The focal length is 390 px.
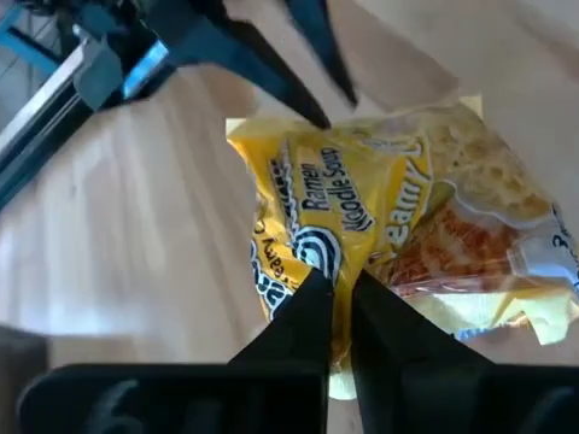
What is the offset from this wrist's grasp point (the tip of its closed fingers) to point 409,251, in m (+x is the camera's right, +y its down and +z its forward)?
(0.019, -0.010, 0.002)

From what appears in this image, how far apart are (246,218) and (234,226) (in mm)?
10

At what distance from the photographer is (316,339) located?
6.6 cm

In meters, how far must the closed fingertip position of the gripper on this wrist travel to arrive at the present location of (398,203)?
0.03

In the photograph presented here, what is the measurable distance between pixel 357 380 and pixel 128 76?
0.18 meters

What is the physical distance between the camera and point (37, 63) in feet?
4.43

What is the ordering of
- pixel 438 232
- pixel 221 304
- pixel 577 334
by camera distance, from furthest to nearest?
pixel 221 304 → pixel 577 334 → pixel 438 232

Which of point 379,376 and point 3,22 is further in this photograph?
point 3,22

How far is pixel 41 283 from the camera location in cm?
37.5

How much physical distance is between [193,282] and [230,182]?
2.90 inches

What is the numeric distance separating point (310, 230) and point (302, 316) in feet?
0.11

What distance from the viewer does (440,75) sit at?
8.49 inches

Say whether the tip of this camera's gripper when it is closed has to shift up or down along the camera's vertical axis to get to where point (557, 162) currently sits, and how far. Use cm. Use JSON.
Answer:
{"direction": "up", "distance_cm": 4.4}

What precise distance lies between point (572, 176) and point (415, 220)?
100mm

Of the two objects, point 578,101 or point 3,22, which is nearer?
point 578,101

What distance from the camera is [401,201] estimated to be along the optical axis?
0.367 feet

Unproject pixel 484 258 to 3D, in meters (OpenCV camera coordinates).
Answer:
(0.056, 0.012, 0.109)

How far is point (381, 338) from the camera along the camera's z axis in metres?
0.07

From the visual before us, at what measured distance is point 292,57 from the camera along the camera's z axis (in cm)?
29.6

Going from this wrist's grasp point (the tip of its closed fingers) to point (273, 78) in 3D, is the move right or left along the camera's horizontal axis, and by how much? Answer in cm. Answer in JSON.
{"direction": "left", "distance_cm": 2.2}

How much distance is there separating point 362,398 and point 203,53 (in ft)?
0.51

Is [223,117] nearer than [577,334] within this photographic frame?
No

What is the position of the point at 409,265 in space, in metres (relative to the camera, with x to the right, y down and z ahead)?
(0.034, 0.014, 0.109)

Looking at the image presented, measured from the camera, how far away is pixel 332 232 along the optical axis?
0.10m

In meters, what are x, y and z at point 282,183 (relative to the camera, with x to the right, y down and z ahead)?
(-0.002, -0.010, 0.119)

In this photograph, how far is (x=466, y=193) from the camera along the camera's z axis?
0.12m

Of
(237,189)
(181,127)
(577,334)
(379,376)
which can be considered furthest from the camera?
(181,127)
